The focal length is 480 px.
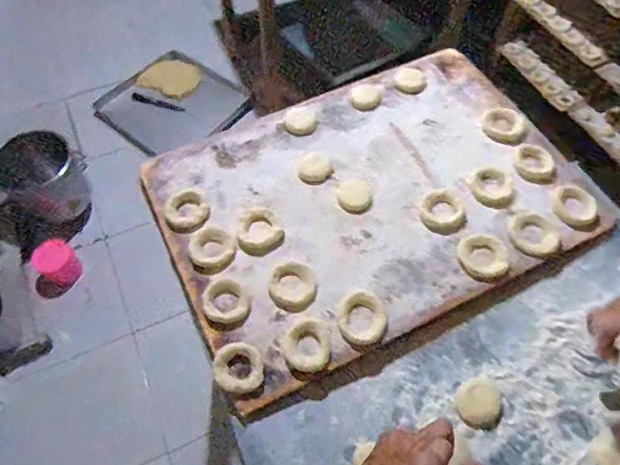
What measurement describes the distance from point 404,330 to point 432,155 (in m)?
0.281

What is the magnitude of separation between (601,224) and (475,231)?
0.598ft

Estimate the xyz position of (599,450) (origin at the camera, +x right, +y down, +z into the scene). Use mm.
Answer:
(332, 250, 553)

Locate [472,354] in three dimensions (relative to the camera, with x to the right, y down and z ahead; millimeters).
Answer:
(208, 157, 617)

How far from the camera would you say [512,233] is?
68.2 centimetres

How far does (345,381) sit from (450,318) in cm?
16.1

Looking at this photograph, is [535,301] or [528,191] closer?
[535,301]

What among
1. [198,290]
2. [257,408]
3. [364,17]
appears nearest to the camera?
[257,408]

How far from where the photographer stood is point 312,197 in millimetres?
714

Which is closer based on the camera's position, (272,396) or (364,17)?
(272,396)

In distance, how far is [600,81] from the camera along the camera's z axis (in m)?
1.681

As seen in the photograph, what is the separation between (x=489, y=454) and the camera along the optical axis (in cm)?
56.1

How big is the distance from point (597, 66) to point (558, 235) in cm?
117.1

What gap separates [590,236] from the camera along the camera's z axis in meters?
0.687

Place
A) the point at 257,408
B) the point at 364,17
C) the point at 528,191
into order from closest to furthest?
the point at 257,408
the point at 528,191
the point at 364,17

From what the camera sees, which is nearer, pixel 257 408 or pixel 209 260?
pixel 257 408

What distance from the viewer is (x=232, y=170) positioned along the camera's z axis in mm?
741

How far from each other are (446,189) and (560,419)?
330 mm

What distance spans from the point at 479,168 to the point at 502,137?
0.076 meters

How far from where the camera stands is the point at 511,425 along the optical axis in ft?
1.874

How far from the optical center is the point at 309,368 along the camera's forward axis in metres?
0.588

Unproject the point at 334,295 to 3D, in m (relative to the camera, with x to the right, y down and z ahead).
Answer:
(0.031, 0.083, 0.625)

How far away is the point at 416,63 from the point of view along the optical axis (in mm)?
857
